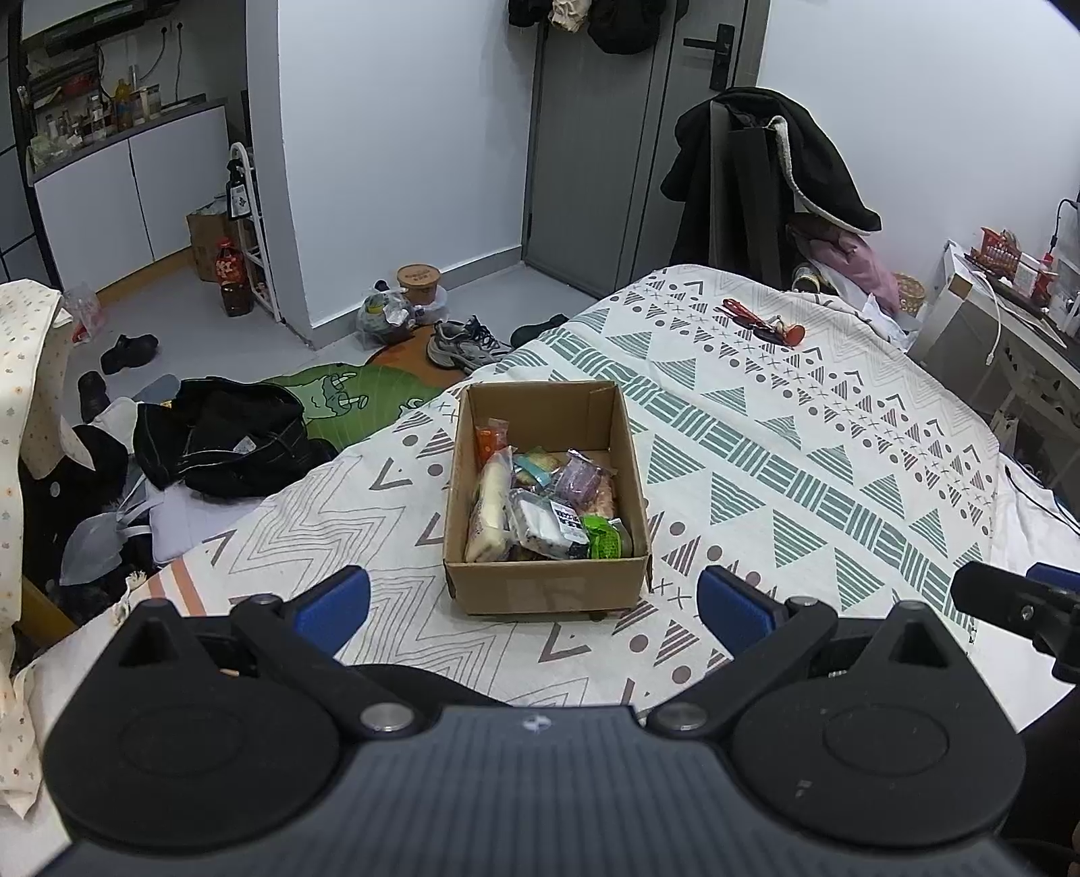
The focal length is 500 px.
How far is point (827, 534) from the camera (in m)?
0.470
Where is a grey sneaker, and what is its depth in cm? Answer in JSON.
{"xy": [455, 345], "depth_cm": 129.8}
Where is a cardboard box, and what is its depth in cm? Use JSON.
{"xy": [560, 415], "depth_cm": 50.3}
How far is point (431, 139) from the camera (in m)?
1.276
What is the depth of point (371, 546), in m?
0.444
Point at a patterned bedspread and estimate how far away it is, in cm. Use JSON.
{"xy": [827, 470], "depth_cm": 53.7}
